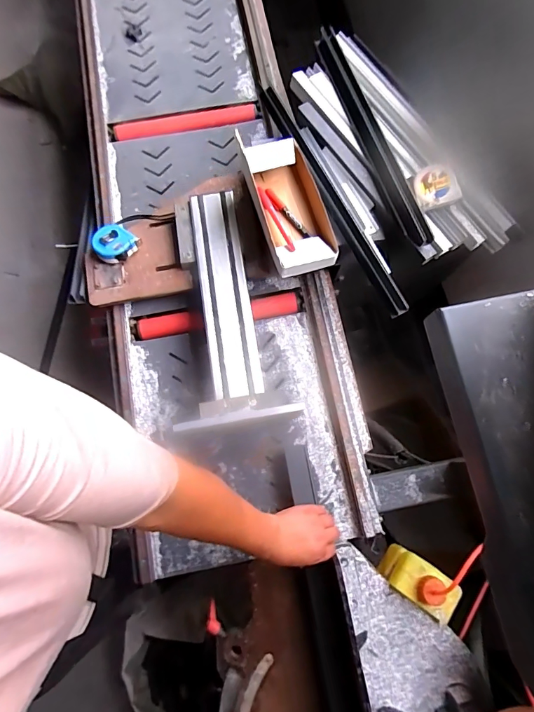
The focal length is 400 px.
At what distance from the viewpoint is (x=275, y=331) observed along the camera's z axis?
2.442 feet

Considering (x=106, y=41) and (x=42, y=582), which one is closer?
(x=42, y=582)

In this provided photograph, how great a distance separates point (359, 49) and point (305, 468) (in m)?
0.761

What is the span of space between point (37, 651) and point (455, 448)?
1.030 meters

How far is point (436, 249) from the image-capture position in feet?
2.041

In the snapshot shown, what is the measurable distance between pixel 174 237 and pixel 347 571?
2.099 ft

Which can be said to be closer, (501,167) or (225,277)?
(225,277)

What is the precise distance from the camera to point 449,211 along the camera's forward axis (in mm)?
648

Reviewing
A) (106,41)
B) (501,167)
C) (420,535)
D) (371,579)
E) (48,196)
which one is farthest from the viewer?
(501,167)

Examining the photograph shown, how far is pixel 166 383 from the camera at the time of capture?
2.374 ft

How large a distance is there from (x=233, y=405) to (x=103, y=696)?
1.193 m

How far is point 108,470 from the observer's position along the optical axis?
0.955ft

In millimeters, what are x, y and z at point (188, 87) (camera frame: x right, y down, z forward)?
(-171, -581, 872)

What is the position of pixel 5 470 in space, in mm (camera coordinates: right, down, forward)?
(-144, 63, 221)

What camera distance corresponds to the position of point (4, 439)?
0.705 ft

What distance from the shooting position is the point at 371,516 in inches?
26.01

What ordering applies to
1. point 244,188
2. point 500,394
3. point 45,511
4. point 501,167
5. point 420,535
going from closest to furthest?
point 500,394 < point 45,511 < point 244,188 < point 420,535 < point 501,167

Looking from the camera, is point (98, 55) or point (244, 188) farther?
point (98, 55)

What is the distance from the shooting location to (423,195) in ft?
2.054

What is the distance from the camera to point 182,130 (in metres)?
0.847

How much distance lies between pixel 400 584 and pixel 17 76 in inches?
82.73

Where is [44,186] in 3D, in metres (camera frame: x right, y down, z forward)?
(-1.015, -0.775, 1.835)

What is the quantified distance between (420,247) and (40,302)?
1.349m
